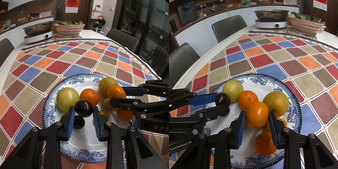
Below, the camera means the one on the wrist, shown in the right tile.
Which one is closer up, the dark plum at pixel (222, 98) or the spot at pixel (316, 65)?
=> dark plum at pixel (222, 98)
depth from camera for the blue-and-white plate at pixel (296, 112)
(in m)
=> 0.148
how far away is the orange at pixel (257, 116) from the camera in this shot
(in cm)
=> 10.6
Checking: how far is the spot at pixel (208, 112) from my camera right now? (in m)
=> 0.111
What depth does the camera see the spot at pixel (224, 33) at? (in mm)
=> 661
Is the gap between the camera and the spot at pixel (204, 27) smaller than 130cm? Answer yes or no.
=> yes
